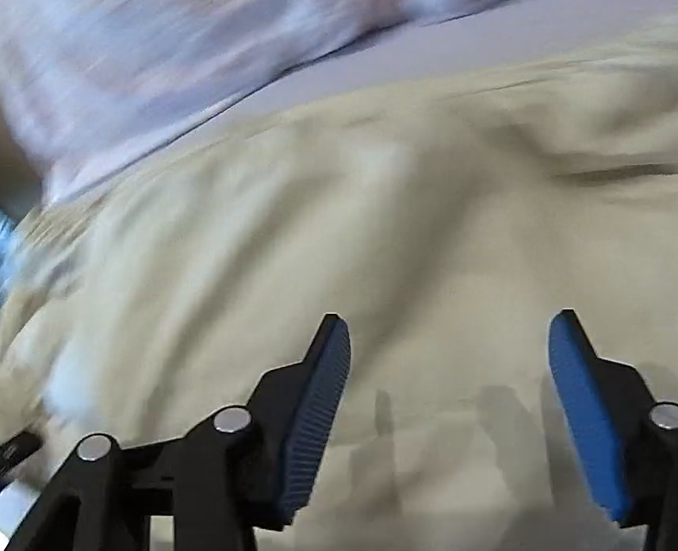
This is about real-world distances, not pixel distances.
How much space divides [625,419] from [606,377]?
0.040ft

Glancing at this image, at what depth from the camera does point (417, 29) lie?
14.24 inches

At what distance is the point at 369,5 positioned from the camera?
0.358m

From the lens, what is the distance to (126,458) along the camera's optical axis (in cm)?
8.0

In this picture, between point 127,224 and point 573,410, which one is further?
point 127,224

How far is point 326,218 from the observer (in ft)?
0.564

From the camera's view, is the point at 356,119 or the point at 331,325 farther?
the point at 356,119

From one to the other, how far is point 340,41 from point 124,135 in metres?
0.290

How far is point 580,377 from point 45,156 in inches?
27.79

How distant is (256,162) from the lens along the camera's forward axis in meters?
0.198

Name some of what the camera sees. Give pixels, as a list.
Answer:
- jacket (450, 225)

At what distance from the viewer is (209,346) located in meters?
0.192

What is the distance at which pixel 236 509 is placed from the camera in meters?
0.065

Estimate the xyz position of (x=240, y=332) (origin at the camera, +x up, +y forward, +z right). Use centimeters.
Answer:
(-2.2, 18.3, -3.8)

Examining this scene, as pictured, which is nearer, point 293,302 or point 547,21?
point 293,302

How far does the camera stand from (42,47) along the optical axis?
0.458m

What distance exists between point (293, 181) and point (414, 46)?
0.234 m

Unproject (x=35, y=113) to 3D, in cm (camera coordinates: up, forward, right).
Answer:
(18.8, 53.7, -42.0)
